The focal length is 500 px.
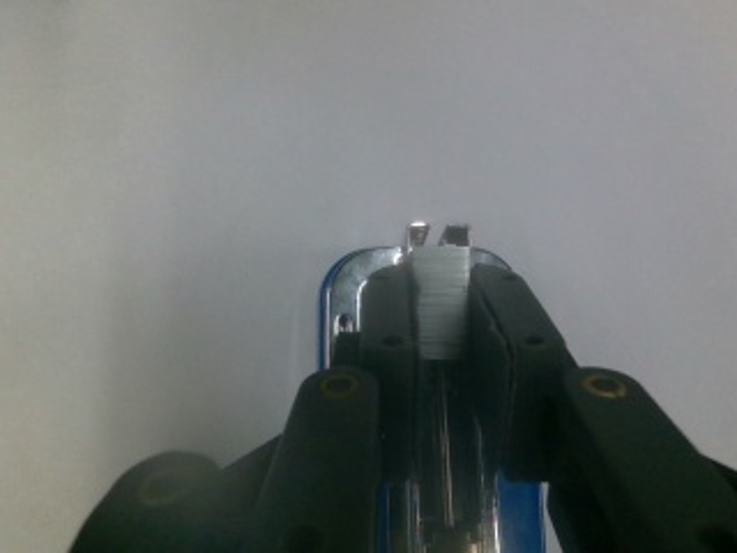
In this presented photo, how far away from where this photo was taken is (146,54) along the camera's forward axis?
176 mm

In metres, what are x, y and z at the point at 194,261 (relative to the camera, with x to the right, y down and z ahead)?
(-0.052, -0.004, 0.152)

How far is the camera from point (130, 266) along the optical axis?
5.97 inches

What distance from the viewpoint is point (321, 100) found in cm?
17.1

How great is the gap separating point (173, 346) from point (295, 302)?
0.118 feet

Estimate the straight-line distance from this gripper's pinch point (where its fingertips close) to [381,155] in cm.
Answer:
7.0

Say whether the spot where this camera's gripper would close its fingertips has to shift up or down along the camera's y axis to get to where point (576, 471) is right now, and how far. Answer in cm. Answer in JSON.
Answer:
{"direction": "down", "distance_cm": 1.8}

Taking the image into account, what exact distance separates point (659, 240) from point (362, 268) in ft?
0.33

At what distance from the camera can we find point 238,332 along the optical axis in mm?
145

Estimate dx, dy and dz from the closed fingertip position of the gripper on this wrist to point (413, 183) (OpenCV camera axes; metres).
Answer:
(0.000, -0.036, 0.049)

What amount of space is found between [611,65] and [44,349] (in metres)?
0.21

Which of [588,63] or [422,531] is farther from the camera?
[588,63]

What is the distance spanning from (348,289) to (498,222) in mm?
62

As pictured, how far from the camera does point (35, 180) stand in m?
0.16

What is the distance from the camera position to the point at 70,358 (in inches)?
5.63

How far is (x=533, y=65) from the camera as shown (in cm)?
17.6

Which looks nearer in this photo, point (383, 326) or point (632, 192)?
point (383, 326)

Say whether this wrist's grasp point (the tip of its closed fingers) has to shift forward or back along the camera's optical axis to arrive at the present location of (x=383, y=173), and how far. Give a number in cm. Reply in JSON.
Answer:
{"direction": "forward", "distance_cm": 5.0}

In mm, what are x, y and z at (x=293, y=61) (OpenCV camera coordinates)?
(-26, -75, 176)

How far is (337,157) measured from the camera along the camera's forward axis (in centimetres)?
16.4

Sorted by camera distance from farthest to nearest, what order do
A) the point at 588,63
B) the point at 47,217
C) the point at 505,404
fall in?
1. the point at 588,63
2. the point at 47,217
3. the point at 505,404

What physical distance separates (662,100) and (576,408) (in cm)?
15.7

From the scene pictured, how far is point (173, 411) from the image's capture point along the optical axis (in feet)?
0.45

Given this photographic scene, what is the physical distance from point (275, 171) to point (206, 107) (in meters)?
0.03

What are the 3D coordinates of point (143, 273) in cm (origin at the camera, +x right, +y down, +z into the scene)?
(-6.6, -0.1, 15.1)

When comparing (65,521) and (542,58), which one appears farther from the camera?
(542,58)

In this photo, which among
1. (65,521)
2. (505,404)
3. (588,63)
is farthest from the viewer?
(588,63)
